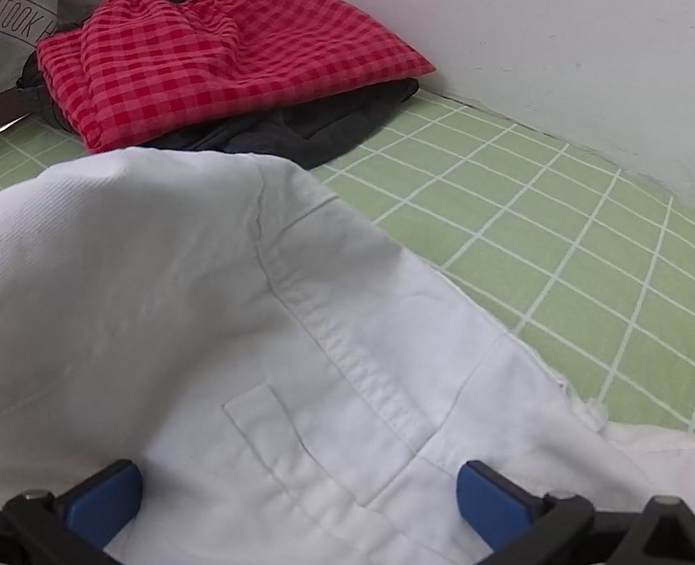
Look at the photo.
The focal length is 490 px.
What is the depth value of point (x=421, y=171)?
Approximately 12.0 in.
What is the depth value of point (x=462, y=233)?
Approximately 10.2 in.
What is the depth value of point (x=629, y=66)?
Approximately 11.3 in.
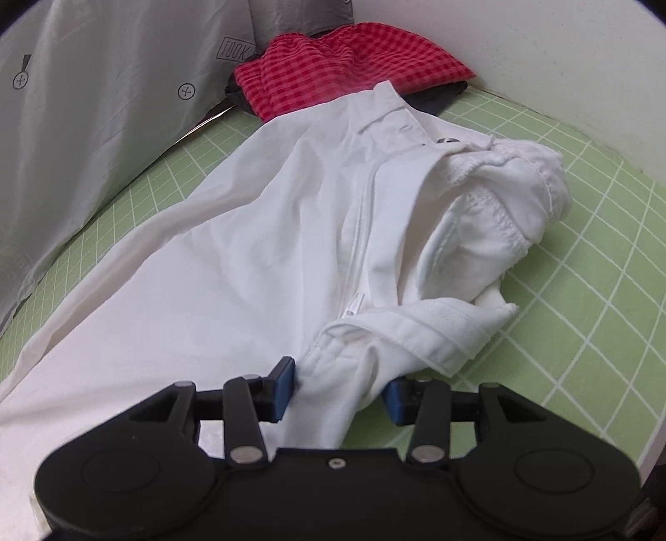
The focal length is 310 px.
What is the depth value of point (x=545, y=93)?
Approximately 10.1 in.
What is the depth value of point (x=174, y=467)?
Approximately 1.8 in.
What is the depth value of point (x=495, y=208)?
Approximately 5.0 in.
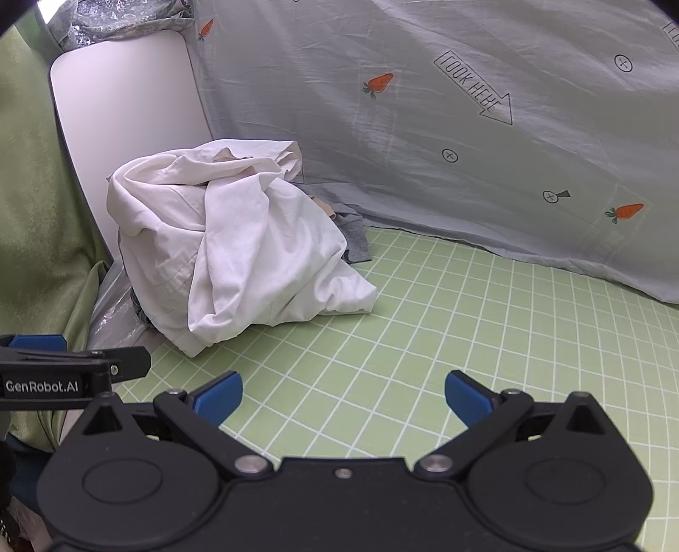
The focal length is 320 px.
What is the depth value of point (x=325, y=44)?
Approximately 18.1 in.
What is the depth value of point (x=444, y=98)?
Approximately 16.7 in.
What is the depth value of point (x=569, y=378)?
Approximately 12.2 in.
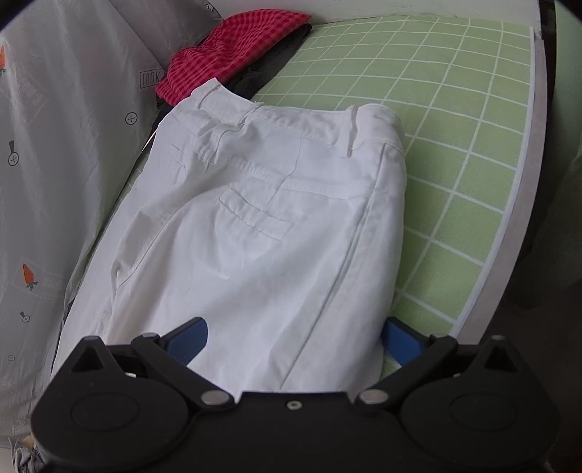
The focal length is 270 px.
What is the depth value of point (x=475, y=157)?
Approximately 6.0 in.
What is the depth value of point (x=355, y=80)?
Approximately 9.8 in.
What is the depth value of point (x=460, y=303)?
Approximately 5.2 in.
